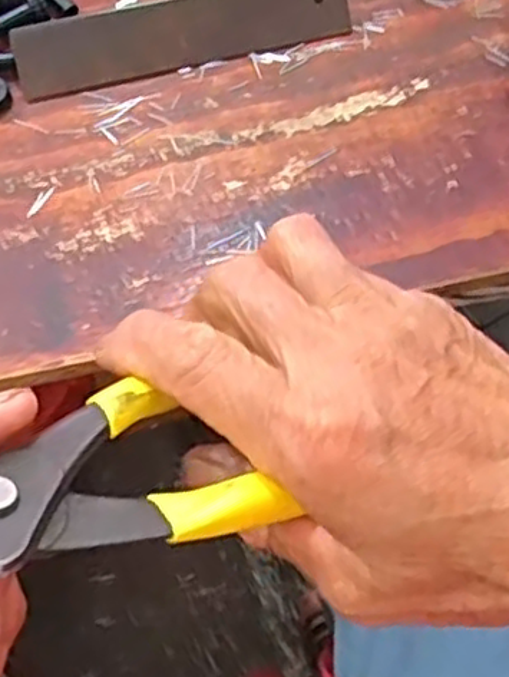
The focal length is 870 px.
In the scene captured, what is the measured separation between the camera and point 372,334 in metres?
0.231

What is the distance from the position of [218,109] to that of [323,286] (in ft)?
0.702

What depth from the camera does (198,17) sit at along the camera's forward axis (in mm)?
434

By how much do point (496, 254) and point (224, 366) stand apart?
219 mm

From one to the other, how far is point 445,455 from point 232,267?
0.078m

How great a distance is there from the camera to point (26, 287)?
0.390 metres

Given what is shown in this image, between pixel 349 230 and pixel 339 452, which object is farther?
pixel 349 230

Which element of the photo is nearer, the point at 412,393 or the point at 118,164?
the point at 412,393

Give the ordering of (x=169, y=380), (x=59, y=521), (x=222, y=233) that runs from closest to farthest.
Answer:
(x=59, y=521), (x=169, y=380), (x=222, y=233)

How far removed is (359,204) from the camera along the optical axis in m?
0.412

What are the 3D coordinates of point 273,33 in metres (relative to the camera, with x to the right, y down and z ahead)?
(0.010, -0.161, 0.446)

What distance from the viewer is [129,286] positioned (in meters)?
0.393

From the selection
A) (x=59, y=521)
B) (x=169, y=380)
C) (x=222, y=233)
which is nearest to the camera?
(x=59, y=521)

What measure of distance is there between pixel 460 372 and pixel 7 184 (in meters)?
0.263

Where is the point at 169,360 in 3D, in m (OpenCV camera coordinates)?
(-0.022, 0.006, 0.228)

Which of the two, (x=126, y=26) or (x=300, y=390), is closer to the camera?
(x=300, y=390)

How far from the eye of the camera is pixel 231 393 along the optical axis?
0.221 metres

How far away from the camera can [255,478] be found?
0.224 meters

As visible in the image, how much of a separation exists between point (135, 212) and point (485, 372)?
219 millimetres

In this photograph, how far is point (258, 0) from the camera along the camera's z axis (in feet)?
1.438

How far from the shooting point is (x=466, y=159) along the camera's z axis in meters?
0.422

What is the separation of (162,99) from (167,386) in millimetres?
243

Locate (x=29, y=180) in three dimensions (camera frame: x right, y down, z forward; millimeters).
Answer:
(-109, -76, 414)
